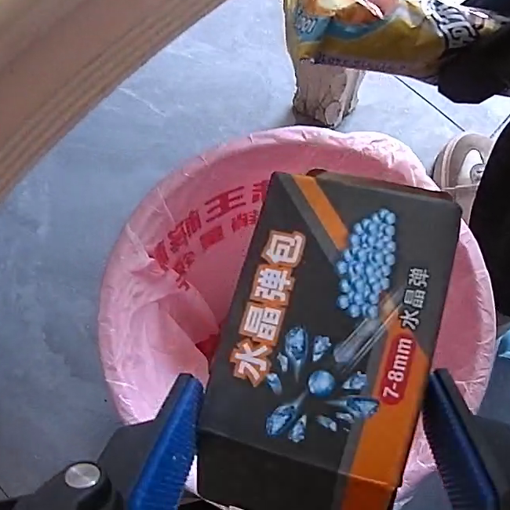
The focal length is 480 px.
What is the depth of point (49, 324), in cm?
53.6
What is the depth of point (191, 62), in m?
0.654
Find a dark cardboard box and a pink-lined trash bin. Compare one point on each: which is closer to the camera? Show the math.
Dark cardboard box: at (331, 327), depth ≈ 11.0 cm
Pink-lined trash bin: at (174, 264), depth ≈ 37.2 cm
Depths: 11.0 < 37.2
Answer: dark cardboard box
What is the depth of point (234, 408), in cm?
10.8
